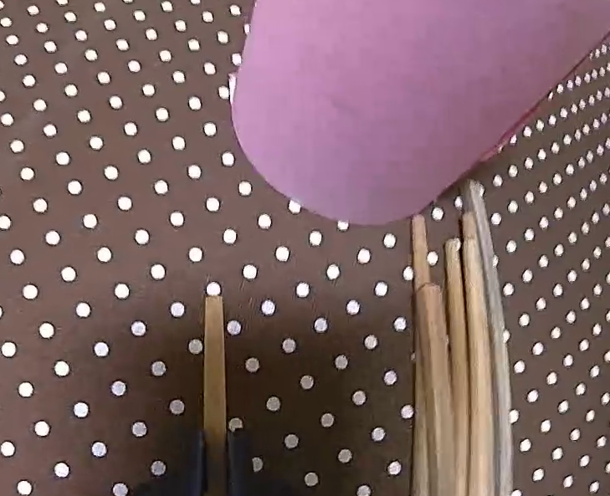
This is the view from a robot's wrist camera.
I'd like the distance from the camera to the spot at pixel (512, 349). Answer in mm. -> 161
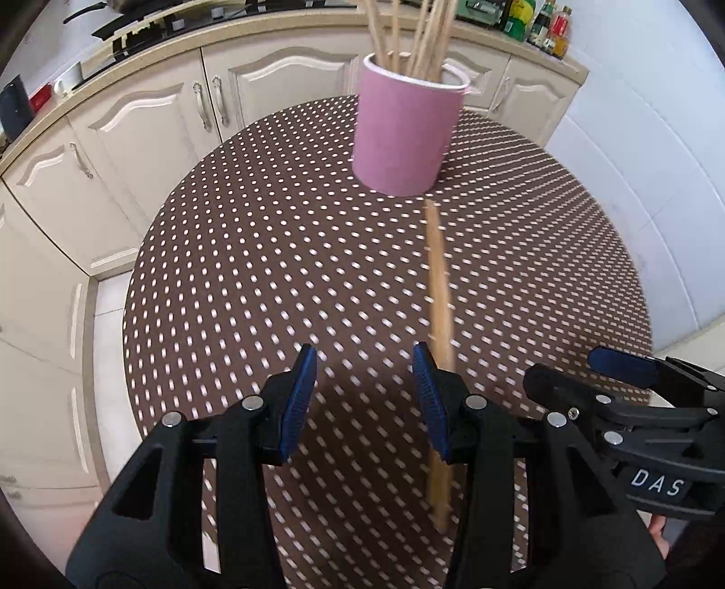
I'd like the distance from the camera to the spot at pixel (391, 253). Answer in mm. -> 203
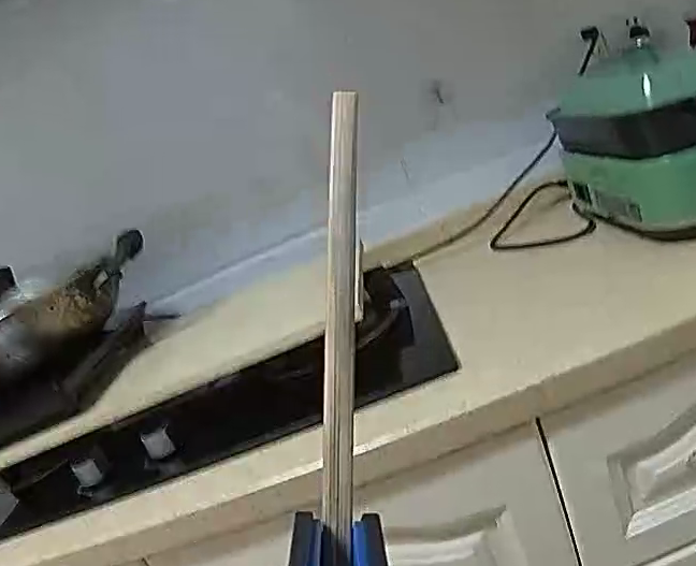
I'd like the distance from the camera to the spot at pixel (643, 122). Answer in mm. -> 630
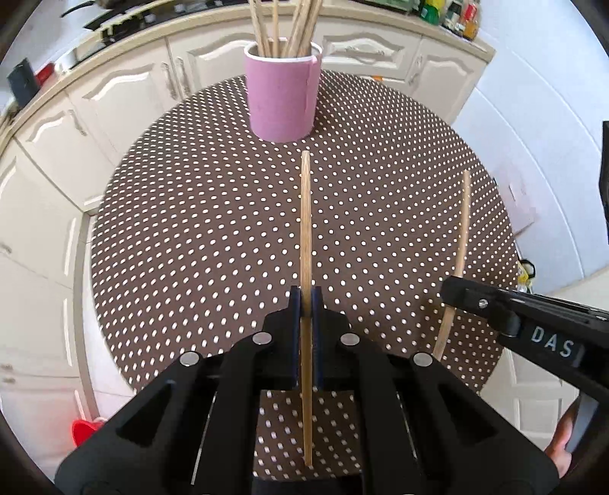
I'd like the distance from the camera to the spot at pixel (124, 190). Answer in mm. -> 214
